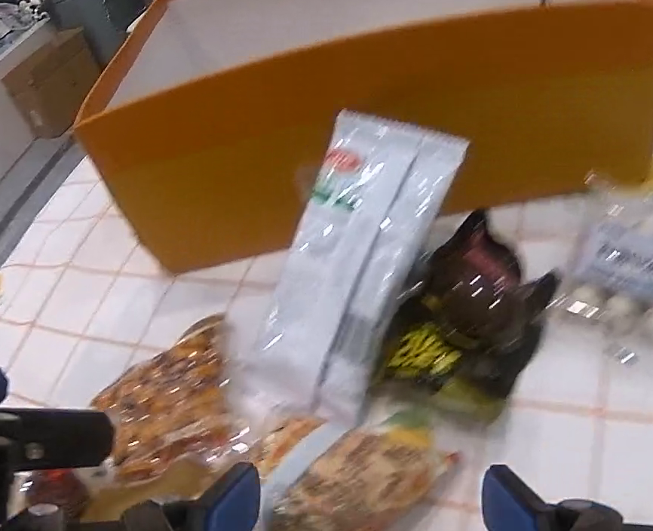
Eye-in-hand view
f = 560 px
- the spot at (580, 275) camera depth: 23.5 cm
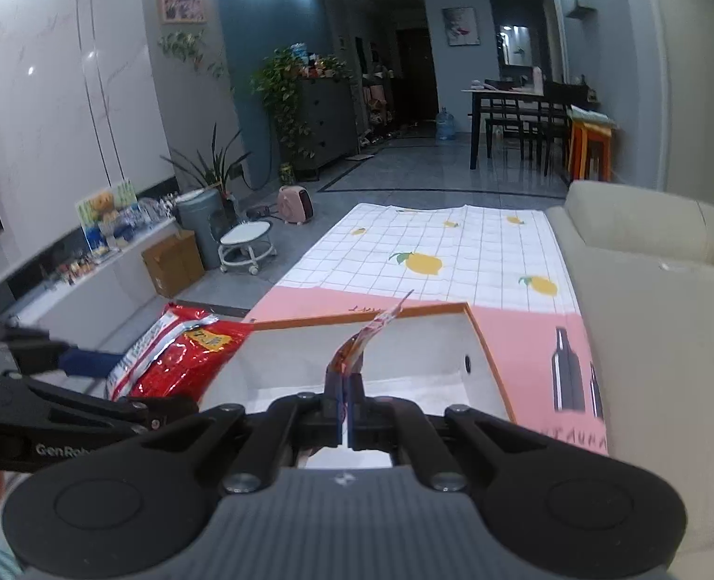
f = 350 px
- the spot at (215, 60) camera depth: 202.2 cm
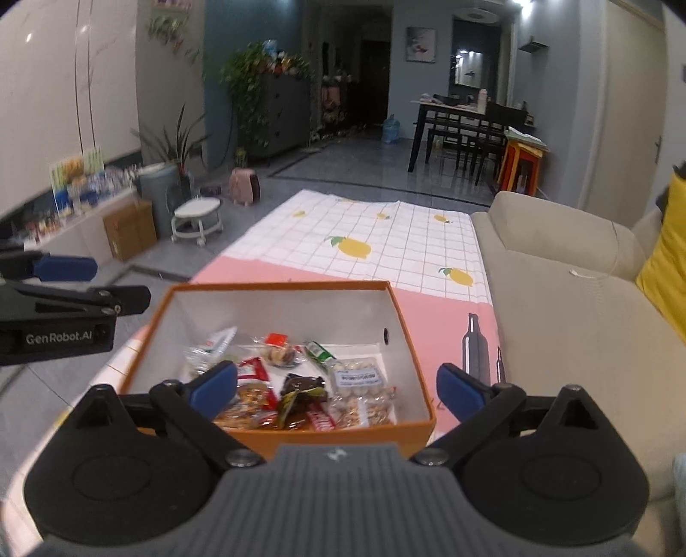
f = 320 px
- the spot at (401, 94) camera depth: 419.7 cm
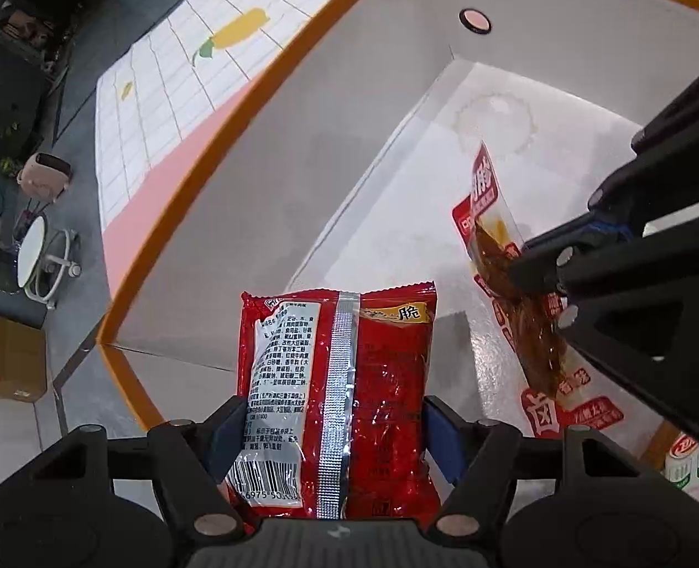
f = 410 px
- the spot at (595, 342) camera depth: 7.1 cm
